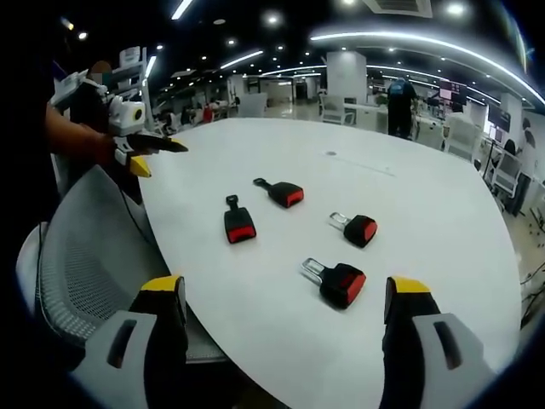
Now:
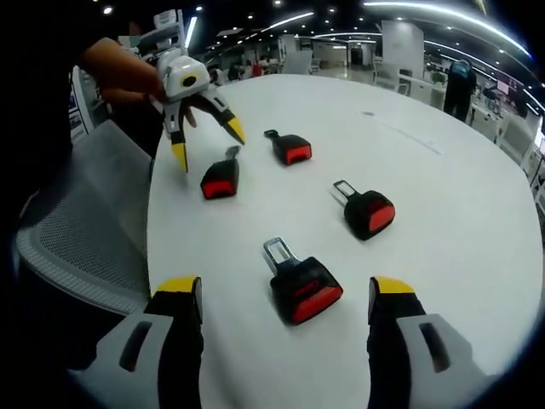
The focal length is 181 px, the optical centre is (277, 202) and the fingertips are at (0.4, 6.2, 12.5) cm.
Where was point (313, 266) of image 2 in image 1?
[345, 266]
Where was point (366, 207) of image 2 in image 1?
[360, 226]
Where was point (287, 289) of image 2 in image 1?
[334, 285]
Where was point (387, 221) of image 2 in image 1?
[373, 232]
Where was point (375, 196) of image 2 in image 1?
[362, 218]
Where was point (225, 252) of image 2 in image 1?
[270, 279]
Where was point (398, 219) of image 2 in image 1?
[379, 230]
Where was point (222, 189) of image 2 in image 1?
[245, 233]
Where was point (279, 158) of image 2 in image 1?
[278, 202]
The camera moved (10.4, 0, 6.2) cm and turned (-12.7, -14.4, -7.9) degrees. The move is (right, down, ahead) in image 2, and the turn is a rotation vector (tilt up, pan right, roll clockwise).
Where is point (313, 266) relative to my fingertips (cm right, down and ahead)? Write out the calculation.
In image 1: (345, 266)
Lens distortion: too large to triangulate
Estimated depth ≈ 14.3 cm
Right of the camera ≈ 3.0 cm
Down from the camera ≈ 5.4 cm
From the fingertips = (right, down, depth) - fingertips = (3.0, 5.4, 14.3) - (0.4, 6.2, 12.5) = (2.6, -0.8, 1.8) cm
If I closed now, would that point be between the fingertips? no
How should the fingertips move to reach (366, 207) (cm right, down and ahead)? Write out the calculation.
In image 1: (360, 226)
Lens distortion: small
With the camera's turn undone = (360, 226) rotated by (12.7, 14.4, 7.9) degrees = (420, 203)
Disparity in x = 420 - 366 = 54 px
Pixels from centre = 420 - 277 = 143 px
Depth = (focal length · move right - pixels from centre · move ahead) / disparity = (181 · 10.4 - 143 · 6.2) / 54 = (1882.4 - 886.6) / 54 = 995.8 / 54 = 18.4 cm
Right of the camera ≈ 9.9 cm
Down from the camera ≈ 0.6 cm
From the fingertips = (right, down, depth) - fingertips = (9.9, 0.6, 18.4) - (0.4, 6.2, 12.5) = (9.5, -5.6, 5.9) cm
If I closed now, would that point be between the fingertips? no
